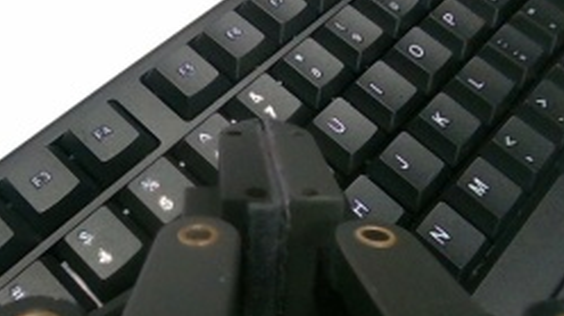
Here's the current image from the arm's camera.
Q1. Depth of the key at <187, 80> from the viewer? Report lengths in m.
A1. Roughly 0.131 metres from the viewpoint.

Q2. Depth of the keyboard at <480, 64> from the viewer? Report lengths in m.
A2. Roughly 0.143 metres from the viewpoint.

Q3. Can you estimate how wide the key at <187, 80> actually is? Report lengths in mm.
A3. roughly 17 millimetres

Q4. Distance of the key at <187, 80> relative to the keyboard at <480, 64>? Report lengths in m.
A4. 0.085 metres

